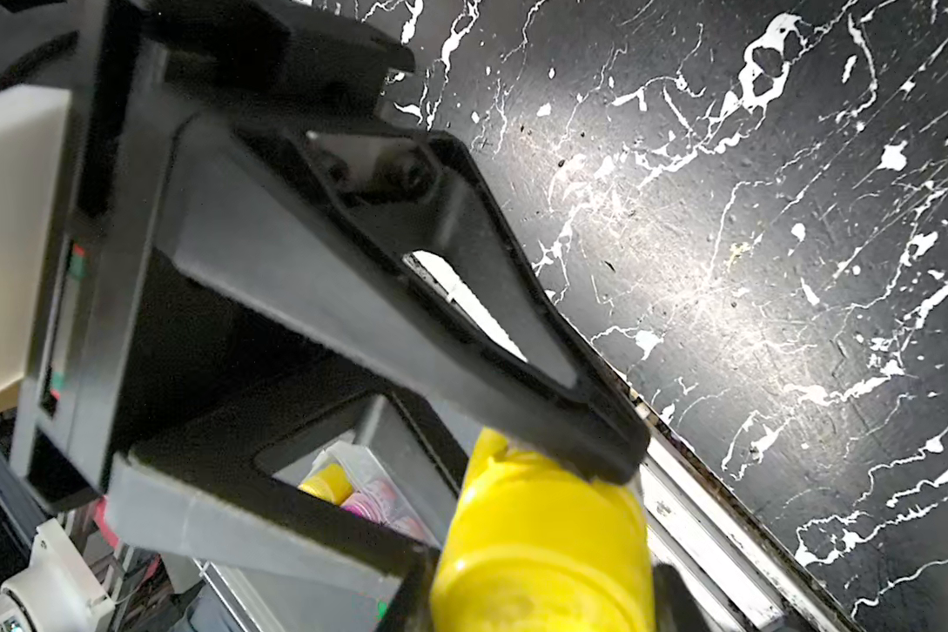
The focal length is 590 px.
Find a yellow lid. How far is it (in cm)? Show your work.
Pixel: (542, 599)
Opposite edges: (443, 551), (653, 617)
Size in the image = √((653 − 443)² + (617 − 551)²) = 220 px
Actual size ≈ 2.9 cm
Depth = focal length × actual size ÷ size in the image = 590 × 2.9 ÷ 220 = 7.8 cm
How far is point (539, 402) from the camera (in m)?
0.088
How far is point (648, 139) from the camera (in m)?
0.318
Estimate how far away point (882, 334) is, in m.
0.286
